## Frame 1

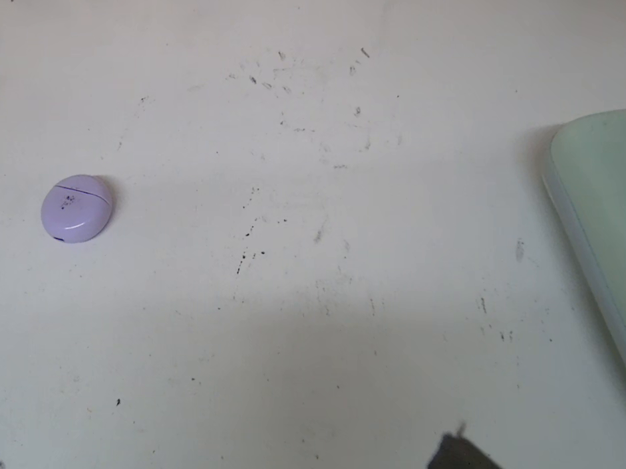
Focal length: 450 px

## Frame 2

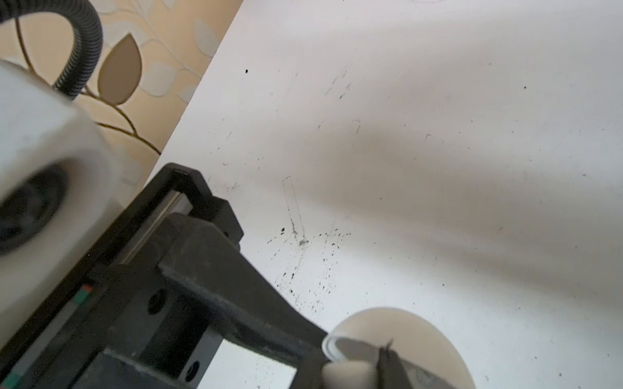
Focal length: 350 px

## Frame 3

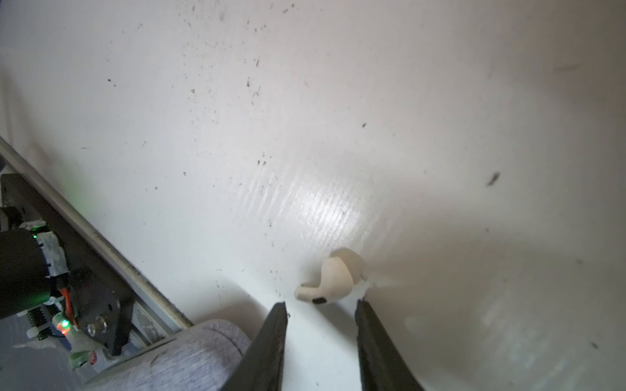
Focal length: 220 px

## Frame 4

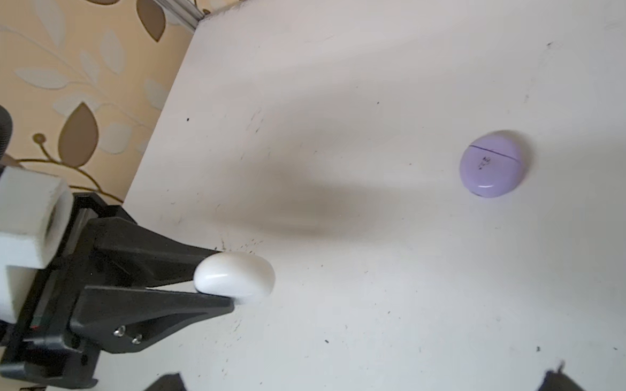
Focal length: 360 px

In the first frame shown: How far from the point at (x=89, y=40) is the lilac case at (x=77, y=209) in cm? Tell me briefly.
approx 21.8 cm
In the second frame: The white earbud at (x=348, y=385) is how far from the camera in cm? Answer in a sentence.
I'd say 8.8 cm.
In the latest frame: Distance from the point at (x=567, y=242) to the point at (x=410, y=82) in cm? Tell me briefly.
About 21.6 cm.
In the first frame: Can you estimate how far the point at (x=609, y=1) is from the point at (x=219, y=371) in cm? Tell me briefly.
43.5 cm or so.
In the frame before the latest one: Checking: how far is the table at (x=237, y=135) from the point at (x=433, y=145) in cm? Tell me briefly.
Around 8.9 cm, point to point.
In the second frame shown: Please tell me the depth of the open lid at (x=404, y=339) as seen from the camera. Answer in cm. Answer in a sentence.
It's about 10.2 cm away.
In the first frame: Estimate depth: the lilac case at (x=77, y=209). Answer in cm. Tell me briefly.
27.6 cm.
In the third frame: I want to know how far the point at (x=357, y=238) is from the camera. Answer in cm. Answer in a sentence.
Its depth is about 9.4 cm.
